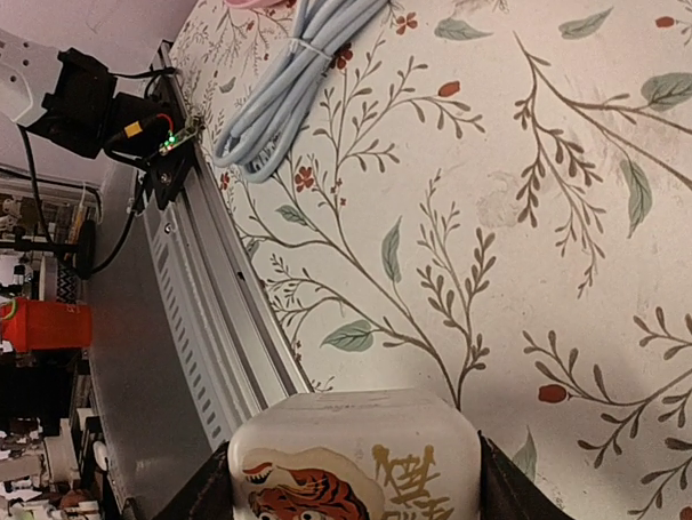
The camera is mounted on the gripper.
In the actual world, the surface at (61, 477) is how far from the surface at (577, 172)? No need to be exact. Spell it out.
ninety-seven centimetres
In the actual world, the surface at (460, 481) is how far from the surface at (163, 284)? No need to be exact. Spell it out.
thirty-three centimetres
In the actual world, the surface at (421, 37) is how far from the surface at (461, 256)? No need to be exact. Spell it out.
eleven centimetres
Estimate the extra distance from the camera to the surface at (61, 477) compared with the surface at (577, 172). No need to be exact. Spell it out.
forty-seven centimetres
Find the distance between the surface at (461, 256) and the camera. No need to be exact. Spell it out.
fifteen centimetres
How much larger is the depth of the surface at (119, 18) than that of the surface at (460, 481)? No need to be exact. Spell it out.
thirty-four centimetres
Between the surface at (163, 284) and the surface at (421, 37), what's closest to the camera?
the surface at (421, 37)
